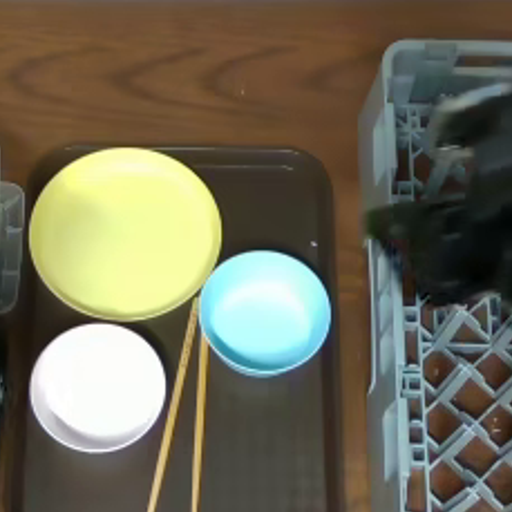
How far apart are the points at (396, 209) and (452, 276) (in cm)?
5.8
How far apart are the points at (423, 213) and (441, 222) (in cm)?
1.2
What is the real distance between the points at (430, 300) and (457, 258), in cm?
3.2
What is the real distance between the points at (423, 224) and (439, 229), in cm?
1.0
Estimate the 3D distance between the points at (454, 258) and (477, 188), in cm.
5.0
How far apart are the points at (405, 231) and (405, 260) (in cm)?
2.1
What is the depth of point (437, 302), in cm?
66.8
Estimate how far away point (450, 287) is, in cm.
66.8
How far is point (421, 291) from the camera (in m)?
0.669
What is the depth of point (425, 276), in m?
0.660
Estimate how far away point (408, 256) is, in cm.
67.5
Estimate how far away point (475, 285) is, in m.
0.670
